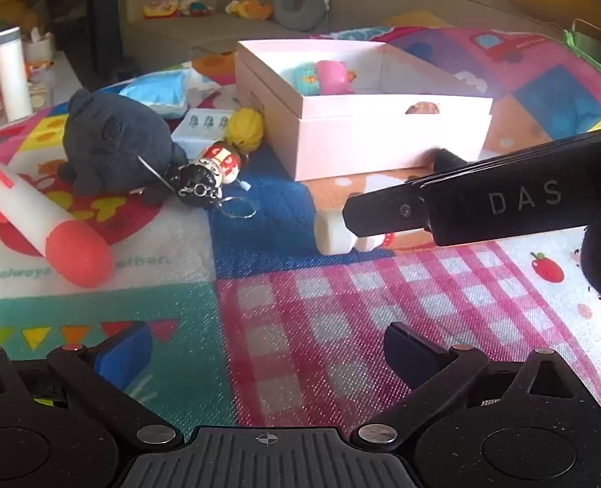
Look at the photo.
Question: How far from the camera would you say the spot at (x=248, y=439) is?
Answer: 6.0cm.

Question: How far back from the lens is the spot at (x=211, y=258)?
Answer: 20.8cm.

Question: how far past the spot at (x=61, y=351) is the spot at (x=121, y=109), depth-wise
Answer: 12.9cm.

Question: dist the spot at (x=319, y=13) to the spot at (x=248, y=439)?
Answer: 168.8cm.

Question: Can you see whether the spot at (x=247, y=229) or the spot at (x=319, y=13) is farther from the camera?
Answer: The spot at (x=319, y=13).

